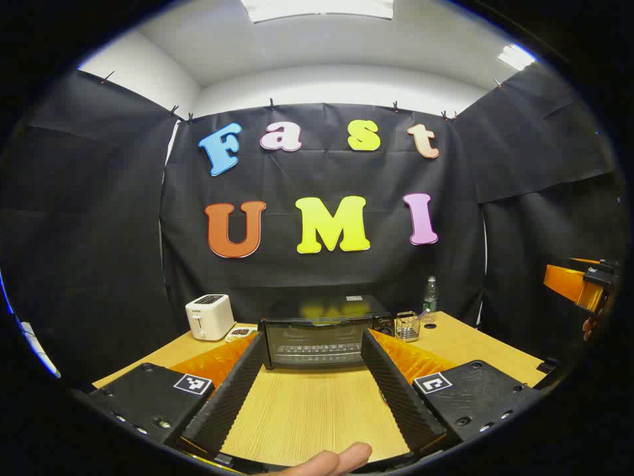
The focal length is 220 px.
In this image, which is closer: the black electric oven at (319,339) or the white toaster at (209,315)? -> black electric oven
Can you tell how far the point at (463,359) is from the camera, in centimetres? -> 40.6
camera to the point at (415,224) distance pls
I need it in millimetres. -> 996
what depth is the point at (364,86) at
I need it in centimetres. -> 120.2
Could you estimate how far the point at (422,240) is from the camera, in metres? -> 0.984
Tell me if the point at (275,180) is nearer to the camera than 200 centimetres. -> yes
